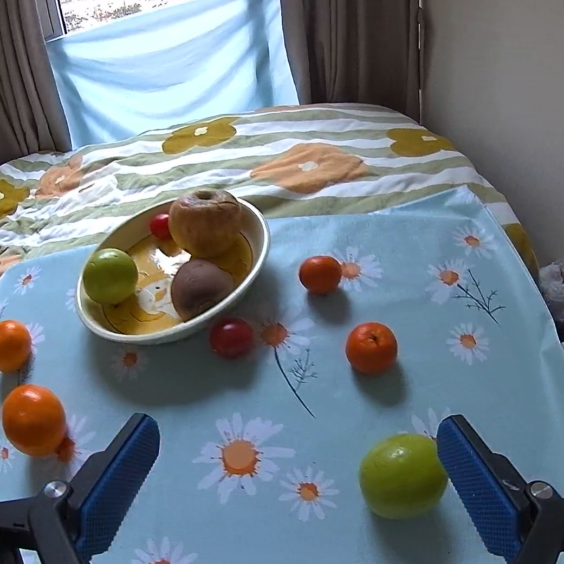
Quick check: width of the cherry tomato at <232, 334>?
About 3.3 centimetres.

